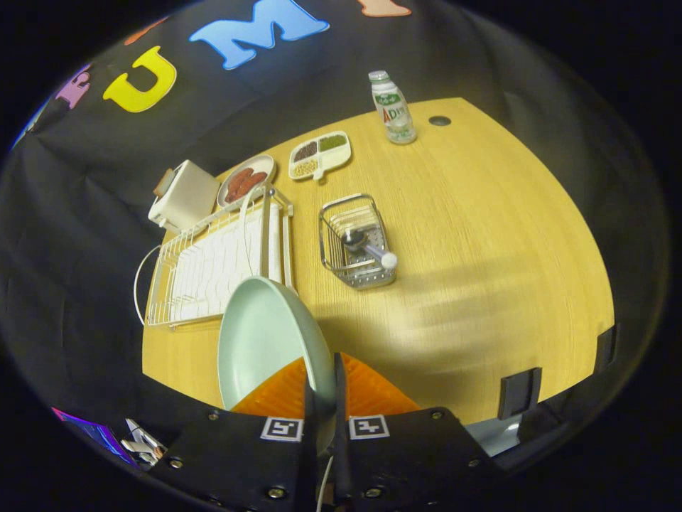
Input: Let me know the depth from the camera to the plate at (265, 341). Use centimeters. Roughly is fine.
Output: I'd estimate 20 centimeters.
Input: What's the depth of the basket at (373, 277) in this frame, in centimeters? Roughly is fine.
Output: Roughly 31 centimeters from the viewpoint.
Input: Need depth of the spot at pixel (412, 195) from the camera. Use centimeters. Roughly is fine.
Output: Approximately 37 centimeters.
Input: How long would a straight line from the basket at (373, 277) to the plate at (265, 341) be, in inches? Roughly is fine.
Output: Looks like 7 inches.
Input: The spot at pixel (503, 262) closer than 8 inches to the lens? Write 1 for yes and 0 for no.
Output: 0
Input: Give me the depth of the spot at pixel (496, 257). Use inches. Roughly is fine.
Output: Roughly 11 inches from the viewpoint.
